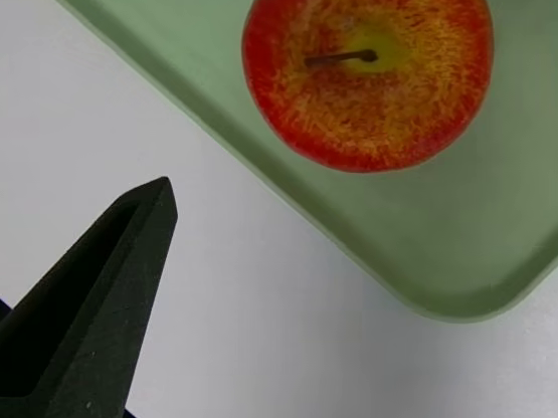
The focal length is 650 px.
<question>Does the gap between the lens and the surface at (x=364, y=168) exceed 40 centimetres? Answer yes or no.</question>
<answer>no</answer>
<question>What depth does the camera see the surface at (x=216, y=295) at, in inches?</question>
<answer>11.7 inches, roughly.</answer>
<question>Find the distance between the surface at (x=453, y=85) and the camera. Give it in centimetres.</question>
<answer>I'd say 18.2 centimetres.</answer>
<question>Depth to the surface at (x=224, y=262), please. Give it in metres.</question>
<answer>I'd estimate 0.292 metres.</answer>
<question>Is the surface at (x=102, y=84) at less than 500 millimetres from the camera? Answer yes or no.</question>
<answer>yes</answer>
